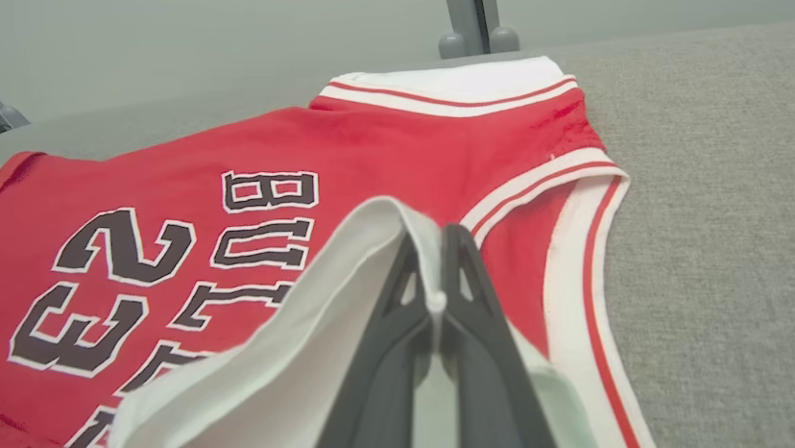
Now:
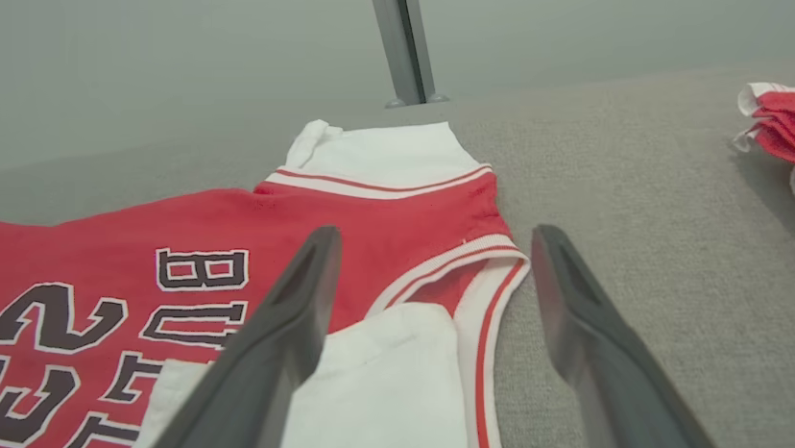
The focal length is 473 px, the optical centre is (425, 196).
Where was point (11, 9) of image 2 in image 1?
out of view
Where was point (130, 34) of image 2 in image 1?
out of view
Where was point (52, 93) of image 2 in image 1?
[83, 31]
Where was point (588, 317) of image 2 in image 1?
on the gripper
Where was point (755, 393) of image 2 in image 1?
out of view
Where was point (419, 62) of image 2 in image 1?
out of view
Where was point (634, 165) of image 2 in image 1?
out of view
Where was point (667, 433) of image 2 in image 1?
on the gripper
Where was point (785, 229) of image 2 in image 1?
out of view
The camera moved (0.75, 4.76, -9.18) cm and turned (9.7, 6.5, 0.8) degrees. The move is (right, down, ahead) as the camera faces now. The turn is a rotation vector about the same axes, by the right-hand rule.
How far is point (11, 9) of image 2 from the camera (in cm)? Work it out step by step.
Same point in image 1: out of view, so can't triangulate
Depth ~ 76.5 cm
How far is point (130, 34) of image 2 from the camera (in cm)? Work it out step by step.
Same point in image 1: out of view, so can't triangulate
Depth ~ 77.2 cm
